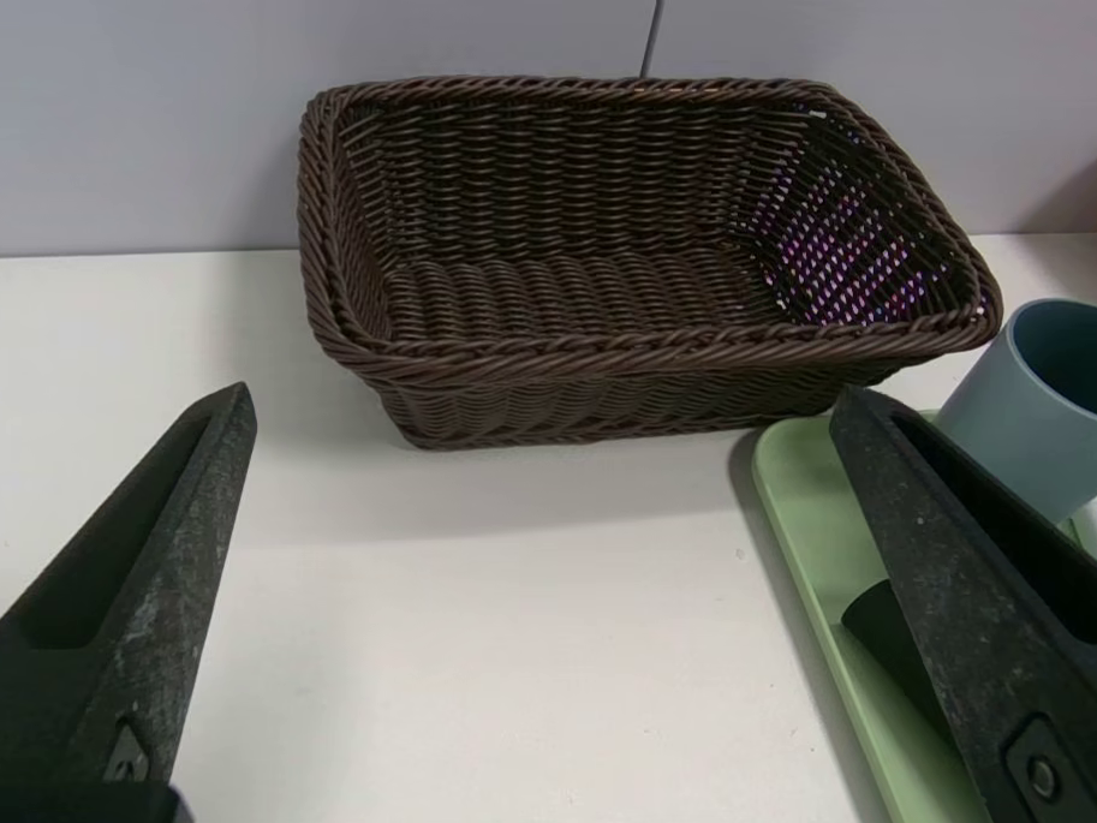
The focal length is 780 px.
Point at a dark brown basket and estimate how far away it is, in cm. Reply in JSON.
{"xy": [638, 256], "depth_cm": 47.0}
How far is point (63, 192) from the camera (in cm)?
42.6
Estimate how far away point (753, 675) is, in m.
0.319
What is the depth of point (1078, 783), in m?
0.070
